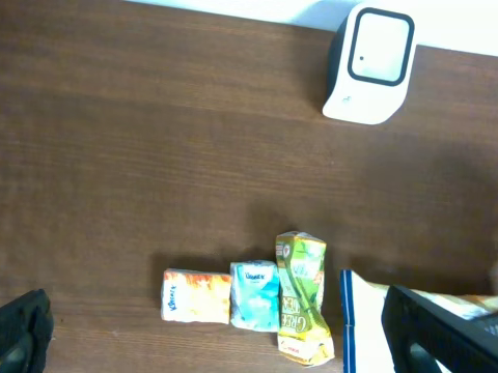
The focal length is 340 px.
gripper advance to level with the green packet at pixel (305, 337) (centimetres) ... 17.3
the small teal packet at pixel (254, 290) lateral position vs fingertips (centimetres; positive means right) ... 3.7
in-plane offset from the gripper's centerline to the green packet at pixel (305, 337) (centimetres; positive means right and up) ... (8.8, -22.0)
